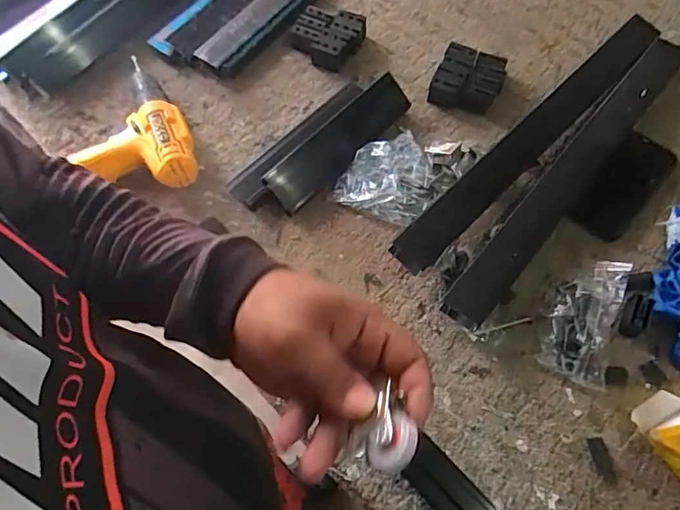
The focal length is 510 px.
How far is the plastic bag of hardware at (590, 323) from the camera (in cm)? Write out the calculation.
Opposite edges: (606, 260), (575, 382)
Real span ≈ 14.3 cm
Span in pixels = √((606 − 575)² + (382 − 260)²) = 126 px
Distance from the camera = focal length × real span / span in pixels = 510 × 14.3 / 126 = 57.9 cm
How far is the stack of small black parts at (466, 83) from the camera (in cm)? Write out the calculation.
Opposite edges: (434, 70), (501, 91)
Real span ≈ 9.9 cm
Span in pixels = √((501 − 434)² + (91 − 70)²) = 70 px
Distance from the camera = focal length × real span / span in pixels = 510 × 9.9 / 70 = 72.1 cm
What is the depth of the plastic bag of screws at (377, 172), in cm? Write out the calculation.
Opposite edges: (410, 132), (371, 217)
Real span ≈ 12.1 cm
Span in pixels = √((410 − 371)² + (217 − 132)²) = 94 px
Distance from the camera = focal length × real span / span in pixels = 510 × 12.1 / 94 = 65.6 cm
